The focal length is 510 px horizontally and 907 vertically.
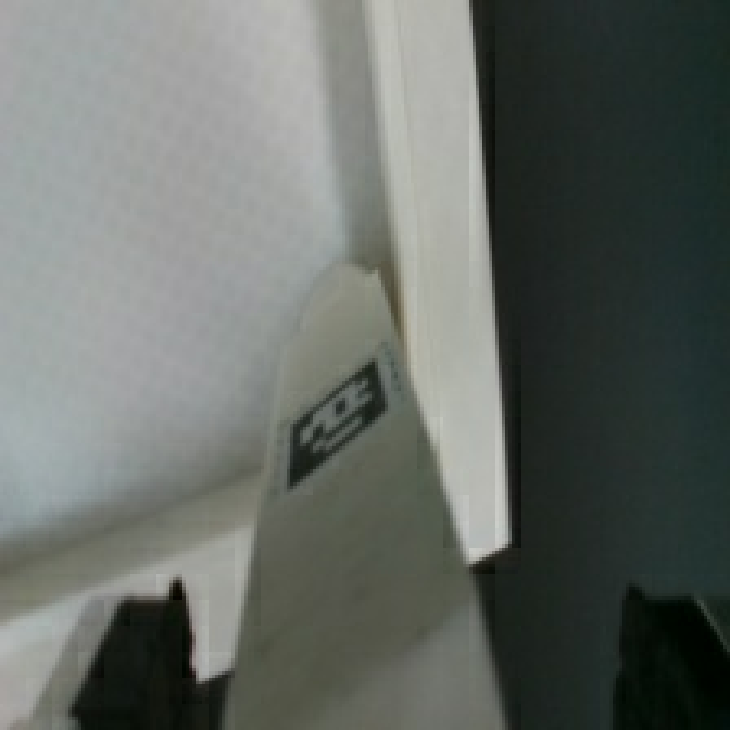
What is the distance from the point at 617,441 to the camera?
0.206 meters

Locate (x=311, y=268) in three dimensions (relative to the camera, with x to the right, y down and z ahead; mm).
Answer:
(-21, -18, 180)

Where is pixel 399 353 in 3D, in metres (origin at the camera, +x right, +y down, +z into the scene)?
(0.007, -0.001, 0.120)

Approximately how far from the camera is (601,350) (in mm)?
199

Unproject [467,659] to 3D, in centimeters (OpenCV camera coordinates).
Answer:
(1.2, 2.1, 6.3)

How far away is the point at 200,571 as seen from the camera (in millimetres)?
168

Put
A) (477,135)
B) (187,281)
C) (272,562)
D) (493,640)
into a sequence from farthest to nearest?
(493,640) > (187,281) > (477,135) > (272,562)

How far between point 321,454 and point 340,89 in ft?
0.299

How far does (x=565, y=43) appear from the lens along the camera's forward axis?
179mm

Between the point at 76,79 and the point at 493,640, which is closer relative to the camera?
the point at 76,79

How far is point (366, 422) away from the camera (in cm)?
10.5

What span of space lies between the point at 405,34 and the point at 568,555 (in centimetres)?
13.6

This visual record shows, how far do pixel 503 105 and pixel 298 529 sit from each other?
12.6cm

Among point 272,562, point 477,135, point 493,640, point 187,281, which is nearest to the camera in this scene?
point 272,562

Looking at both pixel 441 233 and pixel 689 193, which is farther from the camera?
pixel 689 193

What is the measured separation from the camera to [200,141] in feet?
0.558

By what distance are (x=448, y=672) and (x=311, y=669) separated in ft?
0.060

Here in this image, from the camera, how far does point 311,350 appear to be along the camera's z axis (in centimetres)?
14.6

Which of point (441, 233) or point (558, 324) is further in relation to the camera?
point (558, 324)

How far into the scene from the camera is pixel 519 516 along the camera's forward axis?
20.6 centimetres

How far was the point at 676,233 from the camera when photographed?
19.4 centimetres

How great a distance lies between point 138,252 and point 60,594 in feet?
0.222

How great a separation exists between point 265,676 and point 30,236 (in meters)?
0.145
